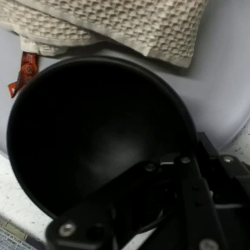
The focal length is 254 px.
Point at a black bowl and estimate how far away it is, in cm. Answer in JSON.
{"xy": [88, 125], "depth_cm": 18.8}
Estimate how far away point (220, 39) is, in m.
0.21
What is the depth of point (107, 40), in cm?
19.7
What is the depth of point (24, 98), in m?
0.15
